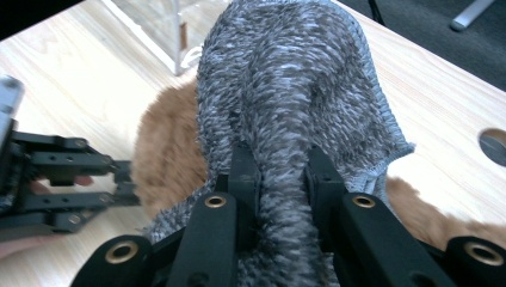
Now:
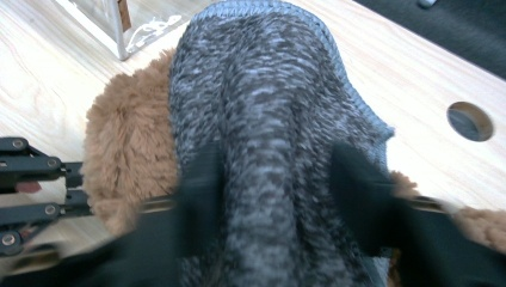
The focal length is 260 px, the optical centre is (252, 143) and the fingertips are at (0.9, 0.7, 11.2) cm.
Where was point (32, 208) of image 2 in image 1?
[90, 196]
